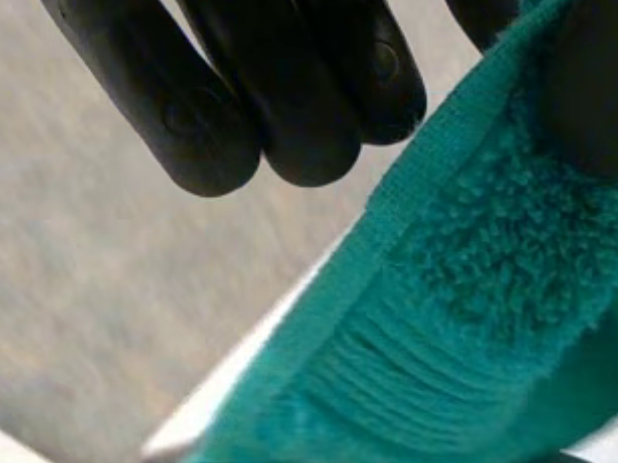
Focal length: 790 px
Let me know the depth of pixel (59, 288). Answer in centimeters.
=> The depth of pixel (59, 288) is 62.5 centimeters.
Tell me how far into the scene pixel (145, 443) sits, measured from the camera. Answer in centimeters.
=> The camera is separated from pixel (145, 443) by 67.3 centimeters.
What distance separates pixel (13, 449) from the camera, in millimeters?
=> Pixel (13, 449) appears at a camera distance of 624 millimeters.
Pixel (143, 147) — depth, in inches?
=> Pixel (143, 147) has a depth from the camera of 24.0 inches.
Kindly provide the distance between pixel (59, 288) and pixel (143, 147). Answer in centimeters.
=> The actual distance between pixel (59, 288) and pixel (143, 147) is close to 12.5 centimeters.
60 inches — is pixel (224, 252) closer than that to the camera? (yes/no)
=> Yes
